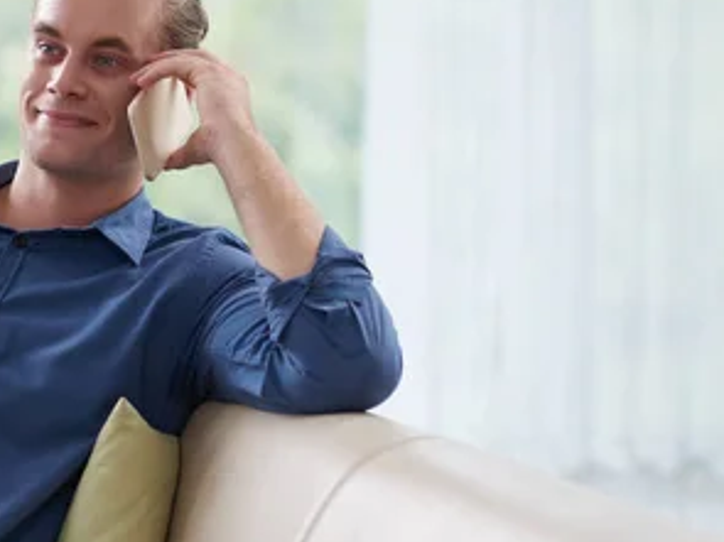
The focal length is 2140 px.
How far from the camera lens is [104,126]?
2.41 metres

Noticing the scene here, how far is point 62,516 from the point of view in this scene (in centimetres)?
220

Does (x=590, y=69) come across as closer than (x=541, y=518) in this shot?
No

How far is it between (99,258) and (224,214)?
3015 mm

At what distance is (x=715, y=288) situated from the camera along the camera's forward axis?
213 inches

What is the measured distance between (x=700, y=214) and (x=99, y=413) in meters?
3.34

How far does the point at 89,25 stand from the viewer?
2417mm

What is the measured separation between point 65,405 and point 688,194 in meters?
3.32

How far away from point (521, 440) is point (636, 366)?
0.35 m

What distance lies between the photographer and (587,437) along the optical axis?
17.5 ft

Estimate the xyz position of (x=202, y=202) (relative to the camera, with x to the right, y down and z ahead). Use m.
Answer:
(-0.40, -0.17, 5.33)

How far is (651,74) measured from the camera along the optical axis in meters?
5.28

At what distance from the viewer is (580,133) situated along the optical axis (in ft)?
17.1

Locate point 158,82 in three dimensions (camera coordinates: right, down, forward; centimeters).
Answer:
(-23, -21, 238)

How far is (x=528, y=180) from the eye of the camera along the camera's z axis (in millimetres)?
5225

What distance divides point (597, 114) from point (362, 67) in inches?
23.2

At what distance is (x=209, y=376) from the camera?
2.27 meters

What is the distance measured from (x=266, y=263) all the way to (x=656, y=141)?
3.19 meters

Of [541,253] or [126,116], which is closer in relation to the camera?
[126,116]

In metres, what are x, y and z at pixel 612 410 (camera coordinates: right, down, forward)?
(0.63, 0.35, 5.38)

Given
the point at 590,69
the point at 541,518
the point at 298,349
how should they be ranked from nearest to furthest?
the point at 541,518 → the point at 298,349 → the point at 590,69

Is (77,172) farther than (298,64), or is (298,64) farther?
(298,64)

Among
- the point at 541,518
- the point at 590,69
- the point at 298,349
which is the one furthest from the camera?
the point at 590,69
